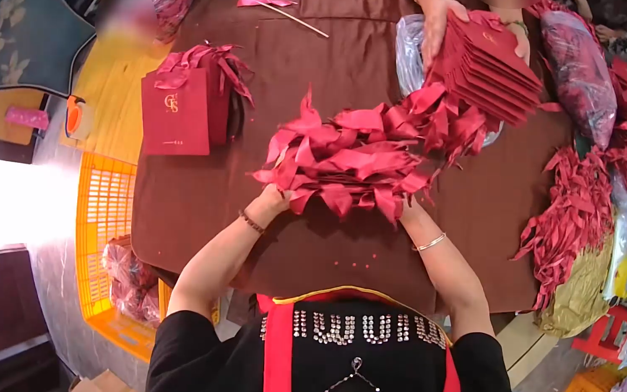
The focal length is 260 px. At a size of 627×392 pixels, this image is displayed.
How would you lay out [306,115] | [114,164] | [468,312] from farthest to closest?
[114,164], [468,312], [306,115]

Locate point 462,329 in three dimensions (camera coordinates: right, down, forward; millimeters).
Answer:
(204, 184, 277)

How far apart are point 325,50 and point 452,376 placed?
530 mm

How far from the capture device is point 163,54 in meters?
0.532

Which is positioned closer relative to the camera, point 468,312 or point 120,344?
point 468,312

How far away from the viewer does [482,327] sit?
0.872ft

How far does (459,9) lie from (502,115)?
0.183 m

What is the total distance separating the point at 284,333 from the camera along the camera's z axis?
21.1 cm

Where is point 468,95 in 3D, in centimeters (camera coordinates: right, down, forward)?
(20.5, -13.6, 28.1)

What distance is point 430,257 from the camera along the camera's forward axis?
0.356 metres

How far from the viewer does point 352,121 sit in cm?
25.3

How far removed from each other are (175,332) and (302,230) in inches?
10.00

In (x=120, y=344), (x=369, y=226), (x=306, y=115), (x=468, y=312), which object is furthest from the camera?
(x=120, y=344)

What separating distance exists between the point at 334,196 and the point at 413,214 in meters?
0.149

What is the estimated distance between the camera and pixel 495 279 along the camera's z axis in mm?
401

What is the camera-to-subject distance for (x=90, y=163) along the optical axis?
2.218 feet

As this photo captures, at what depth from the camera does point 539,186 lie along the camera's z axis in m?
0.397

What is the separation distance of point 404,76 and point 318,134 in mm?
255

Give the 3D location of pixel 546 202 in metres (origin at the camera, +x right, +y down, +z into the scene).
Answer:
(0.495, 0.010, 0.381)

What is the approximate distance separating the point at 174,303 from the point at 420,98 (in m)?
0.466

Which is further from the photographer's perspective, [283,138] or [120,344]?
[120,344]

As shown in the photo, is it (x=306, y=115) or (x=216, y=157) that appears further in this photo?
(x=216, y=157)

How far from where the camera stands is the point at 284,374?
0.173 meters
